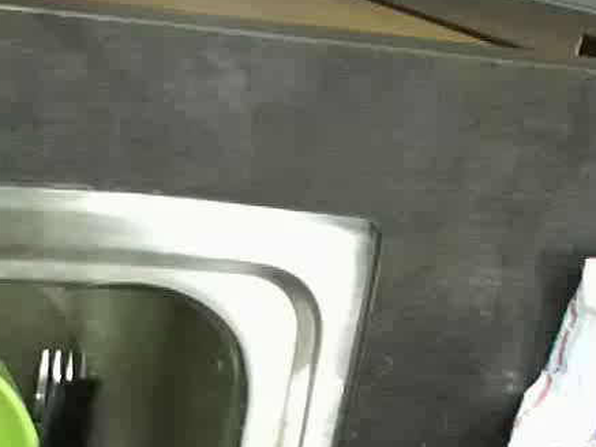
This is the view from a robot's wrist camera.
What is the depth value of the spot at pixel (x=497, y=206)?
Roughly 39.2 centimetres.

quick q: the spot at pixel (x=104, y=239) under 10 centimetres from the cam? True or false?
false

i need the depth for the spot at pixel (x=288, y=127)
The depth is 35.2 centimetres.

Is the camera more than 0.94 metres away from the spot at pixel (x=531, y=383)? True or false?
false

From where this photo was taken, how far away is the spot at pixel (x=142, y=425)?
I'd estimate 45.0 centimetres.

